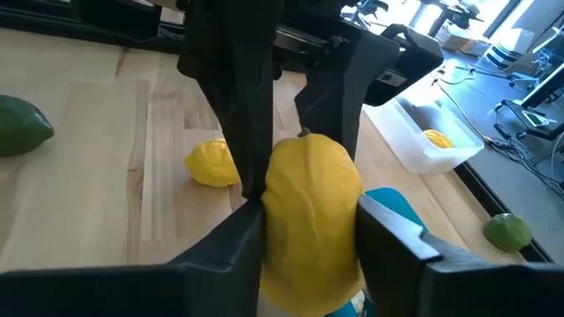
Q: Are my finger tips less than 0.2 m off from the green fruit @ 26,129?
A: No.
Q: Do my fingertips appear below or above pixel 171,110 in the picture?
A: Below.
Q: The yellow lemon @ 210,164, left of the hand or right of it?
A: Left.
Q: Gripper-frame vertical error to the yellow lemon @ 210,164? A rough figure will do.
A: Down: 0.05 m.
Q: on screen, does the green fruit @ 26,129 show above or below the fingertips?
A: Above.
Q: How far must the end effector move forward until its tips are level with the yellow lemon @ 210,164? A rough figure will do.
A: 0.18 m.
